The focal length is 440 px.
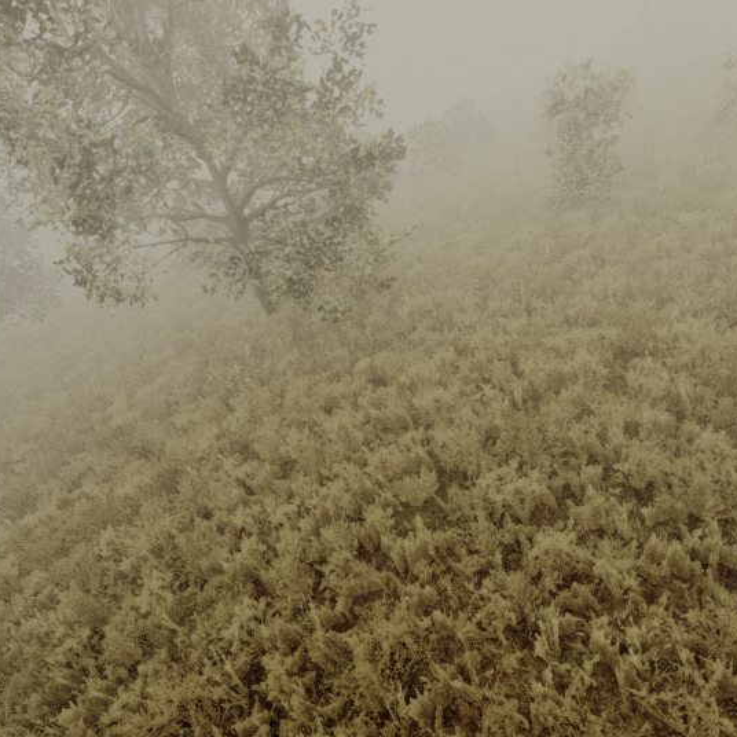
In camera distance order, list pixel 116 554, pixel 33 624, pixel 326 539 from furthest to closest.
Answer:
1. pixel 116 554
2. pixel 33 624
3. pixel 326 539

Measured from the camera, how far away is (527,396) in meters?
6.26

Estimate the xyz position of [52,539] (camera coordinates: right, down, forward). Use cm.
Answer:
(-463, 250, 635)

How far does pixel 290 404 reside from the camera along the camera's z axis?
7367mm

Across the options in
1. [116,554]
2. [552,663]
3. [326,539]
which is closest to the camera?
[552,663]

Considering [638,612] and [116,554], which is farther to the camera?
[116,554]

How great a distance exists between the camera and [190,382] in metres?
9.49

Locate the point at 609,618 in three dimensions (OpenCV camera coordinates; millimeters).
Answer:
(1935, 2005, 3618)

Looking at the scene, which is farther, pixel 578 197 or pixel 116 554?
pixel 578 197

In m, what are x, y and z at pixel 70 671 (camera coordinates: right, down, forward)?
(-3.14, 3.19, 4.59)

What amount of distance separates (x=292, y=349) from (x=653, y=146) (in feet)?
40.9

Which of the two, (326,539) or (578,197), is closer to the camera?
(326,539)

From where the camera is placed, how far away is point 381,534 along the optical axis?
4.96m

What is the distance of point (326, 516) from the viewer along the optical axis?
17.7 feet

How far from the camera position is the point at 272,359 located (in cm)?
976

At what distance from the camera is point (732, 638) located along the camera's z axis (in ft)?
9.88

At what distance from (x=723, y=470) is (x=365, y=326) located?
5.86 meters

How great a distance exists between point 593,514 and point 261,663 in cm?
336

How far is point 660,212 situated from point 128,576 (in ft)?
37.8

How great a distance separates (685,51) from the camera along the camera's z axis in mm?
31897

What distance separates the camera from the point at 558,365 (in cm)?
600

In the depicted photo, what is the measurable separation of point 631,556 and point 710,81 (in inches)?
872

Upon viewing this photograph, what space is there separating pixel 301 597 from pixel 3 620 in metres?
4.31
